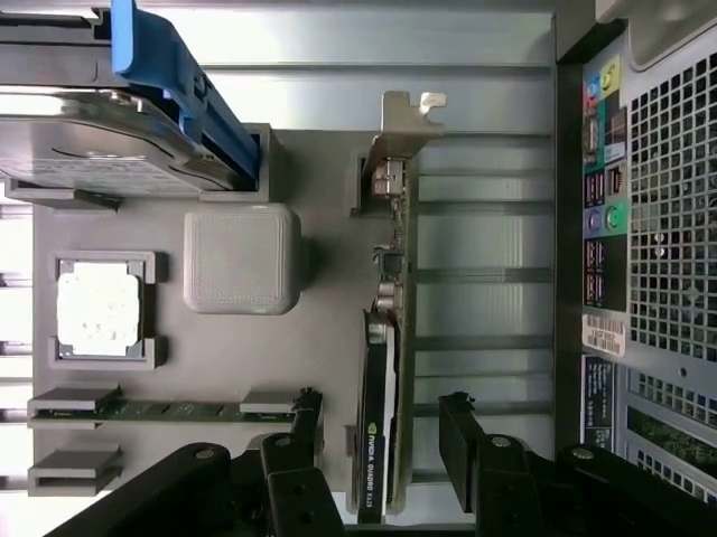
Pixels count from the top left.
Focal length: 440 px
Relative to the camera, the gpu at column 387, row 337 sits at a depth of 18 cm.
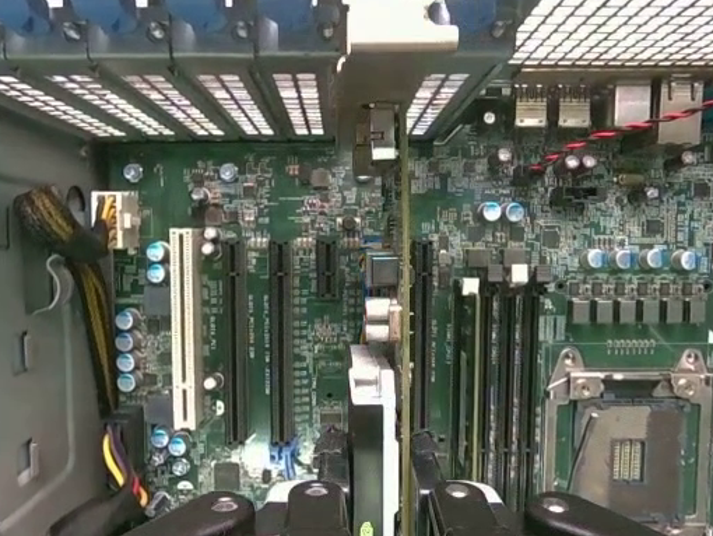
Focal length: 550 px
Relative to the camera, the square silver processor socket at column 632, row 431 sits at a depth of 25 cm.
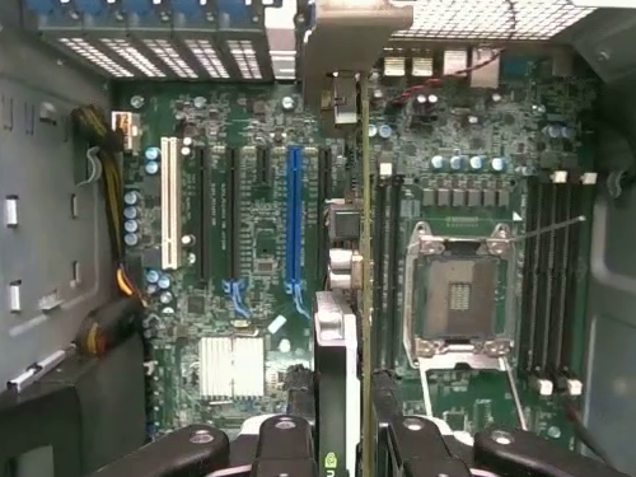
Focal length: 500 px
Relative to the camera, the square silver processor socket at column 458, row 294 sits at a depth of 35 cm.
